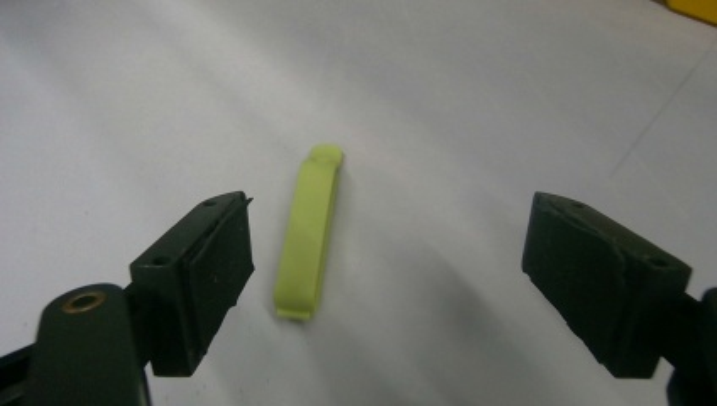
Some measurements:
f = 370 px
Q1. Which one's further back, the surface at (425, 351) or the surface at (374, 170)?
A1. The surface at (374, 170), by depth.

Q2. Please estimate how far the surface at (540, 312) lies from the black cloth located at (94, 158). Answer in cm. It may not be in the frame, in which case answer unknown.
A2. unknown

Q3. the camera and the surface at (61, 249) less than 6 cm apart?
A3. nope

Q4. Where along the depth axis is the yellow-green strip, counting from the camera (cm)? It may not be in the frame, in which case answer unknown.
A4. Around 12.2 cm.

